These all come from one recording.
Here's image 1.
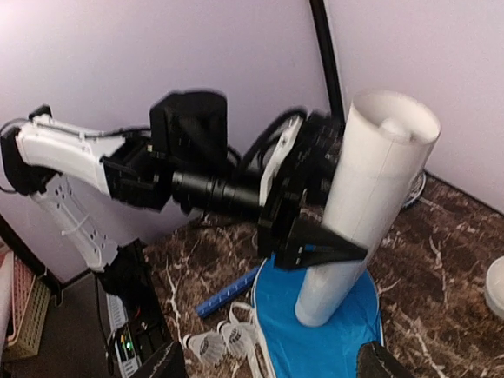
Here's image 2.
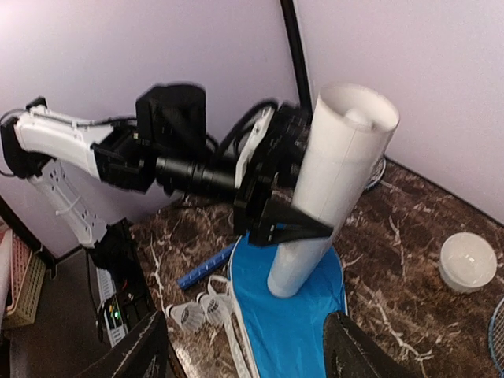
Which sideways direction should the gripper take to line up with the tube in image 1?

right

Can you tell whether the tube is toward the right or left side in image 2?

right

